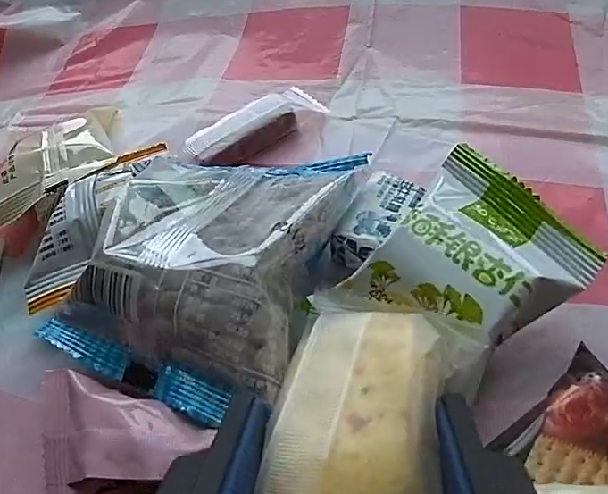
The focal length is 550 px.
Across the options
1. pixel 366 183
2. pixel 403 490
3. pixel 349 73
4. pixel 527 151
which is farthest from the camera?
pixel 349 73

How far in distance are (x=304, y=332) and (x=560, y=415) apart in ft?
0.225

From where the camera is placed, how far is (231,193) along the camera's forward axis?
0.166m

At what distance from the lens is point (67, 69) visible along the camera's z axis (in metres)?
0.293

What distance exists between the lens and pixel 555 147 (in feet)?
0.664

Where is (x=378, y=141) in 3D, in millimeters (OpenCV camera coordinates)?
(30, -42, 216)

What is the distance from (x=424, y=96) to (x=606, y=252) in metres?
0.104

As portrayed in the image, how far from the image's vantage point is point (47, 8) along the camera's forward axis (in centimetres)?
31.8

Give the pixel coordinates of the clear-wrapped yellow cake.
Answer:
[368, 437]

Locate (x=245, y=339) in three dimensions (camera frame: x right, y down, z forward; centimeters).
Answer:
(-1.5, 2.3, 13.6)

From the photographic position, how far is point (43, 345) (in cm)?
17.7

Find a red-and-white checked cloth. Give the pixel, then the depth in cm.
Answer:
[564, 35], 23.4 cm

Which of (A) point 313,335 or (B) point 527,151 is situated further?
(B) point 527,151

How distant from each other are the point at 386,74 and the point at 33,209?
0.552 ft

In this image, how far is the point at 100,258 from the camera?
14.7cm

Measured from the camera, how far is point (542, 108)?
0.707 feet

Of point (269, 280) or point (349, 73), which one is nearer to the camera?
point (269, 280)

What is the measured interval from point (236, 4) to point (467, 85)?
14.1 centimetres

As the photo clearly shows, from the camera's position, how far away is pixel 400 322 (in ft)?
0.411
